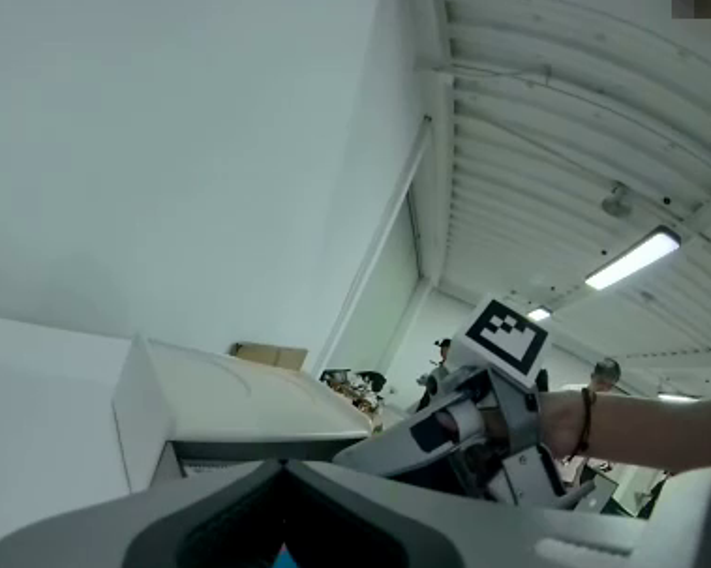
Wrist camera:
Give me the depth of point (490, 122). Report lengths in inches.
75.6
Find the depth of point (201, 452). Report lengths in inches.
5.2
What's the camera's distance to point (156, 381), in inches?
5.9
How far is point (419, 261) from where the picture was taken, in inches?
177.5
Depth estimate for point (308, 263), please. Report lengths in inches.
44.3
Please determine whether point (179, 113) is closer to the camera than point (308, 179). (yes/no)
yes
How far is it from point (308, 263) over to point (490, 122), in inches?
69.7
